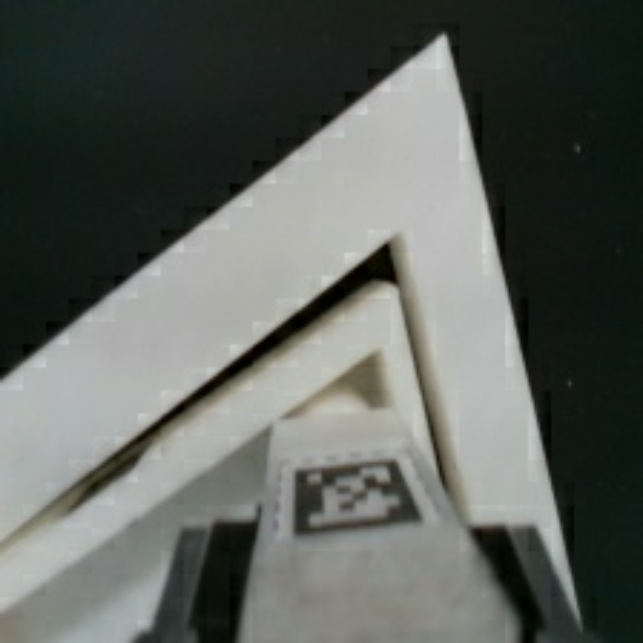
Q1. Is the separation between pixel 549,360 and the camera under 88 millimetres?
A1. No

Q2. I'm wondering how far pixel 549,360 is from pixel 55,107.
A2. 154 millimetres

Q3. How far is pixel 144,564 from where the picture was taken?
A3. 126 millimetres

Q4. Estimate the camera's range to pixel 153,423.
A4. 108 millimetres

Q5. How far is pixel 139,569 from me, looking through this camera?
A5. 126 millimetres

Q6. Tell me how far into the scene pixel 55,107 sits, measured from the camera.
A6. 133 millimetres

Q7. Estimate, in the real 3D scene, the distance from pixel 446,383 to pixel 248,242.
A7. 52 millimetres

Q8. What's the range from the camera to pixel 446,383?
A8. 112 millimetres

